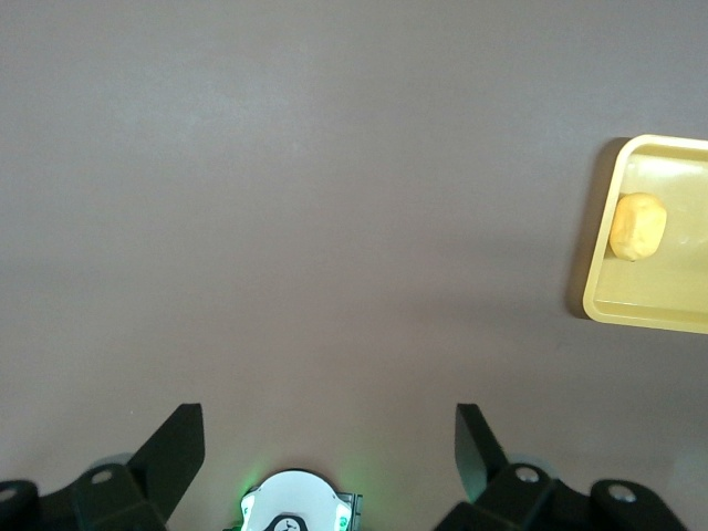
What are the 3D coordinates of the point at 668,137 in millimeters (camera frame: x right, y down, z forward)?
(408, -174, 557)

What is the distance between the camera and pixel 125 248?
2.120 feet

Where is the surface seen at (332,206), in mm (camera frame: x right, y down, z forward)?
(-36, -92, 618)

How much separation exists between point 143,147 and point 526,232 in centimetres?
56.3

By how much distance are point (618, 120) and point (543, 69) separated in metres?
0.12

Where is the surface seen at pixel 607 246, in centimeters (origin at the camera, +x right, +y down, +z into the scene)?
(36.3, -3.5, 61.7)

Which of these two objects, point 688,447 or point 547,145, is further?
point 688,447

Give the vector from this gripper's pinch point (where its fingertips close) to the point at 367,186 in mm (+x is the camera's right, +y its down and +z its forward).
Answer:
(25, -181, 445)

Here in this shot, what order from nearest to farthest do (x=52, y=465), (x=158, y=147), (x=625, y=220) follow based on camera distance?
1. (x=625, y=220)
2. (x=158, y=147)
3. (x=52, y=465)

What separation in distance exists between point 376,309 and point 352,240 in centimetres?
11.0

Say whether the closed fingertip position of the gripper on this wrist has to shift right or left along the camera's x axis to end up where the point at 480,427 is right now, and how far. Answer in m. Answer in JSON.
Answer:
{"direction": "right", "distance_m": 0.048}

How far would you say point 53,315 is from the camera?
2.218ft

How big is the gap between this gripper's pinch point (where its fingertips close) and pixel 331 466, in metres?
0.61

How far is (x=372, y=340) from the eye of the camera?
2.158ft

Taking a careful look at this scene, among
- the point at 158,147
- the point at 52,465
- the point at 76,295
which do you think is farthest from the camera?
the point at 52,465

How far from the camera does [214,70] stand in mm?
586

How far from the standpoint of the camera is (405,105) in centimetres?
58.5

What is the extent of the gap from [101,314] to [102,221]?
14.8 centimetres

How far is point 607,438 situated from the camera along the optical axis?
2.210 ft

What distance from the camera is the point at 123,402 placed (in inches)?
27.67

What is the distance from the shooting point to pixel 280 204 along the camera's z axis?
24.43 inches

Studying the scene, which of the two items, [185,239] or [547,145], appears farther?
[185,239]

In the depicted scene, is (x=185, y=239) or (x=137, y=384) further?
(x=137, y=384)

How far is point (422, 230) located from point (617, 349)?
350 millimetres

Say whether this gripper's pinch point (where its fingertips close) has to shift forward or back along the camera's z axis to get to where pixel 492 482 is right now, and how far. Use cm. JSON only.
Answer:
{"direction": "back", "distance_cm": 5.8}

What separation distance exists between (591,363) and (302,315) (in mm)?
447

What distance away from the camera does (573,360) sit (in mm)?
651
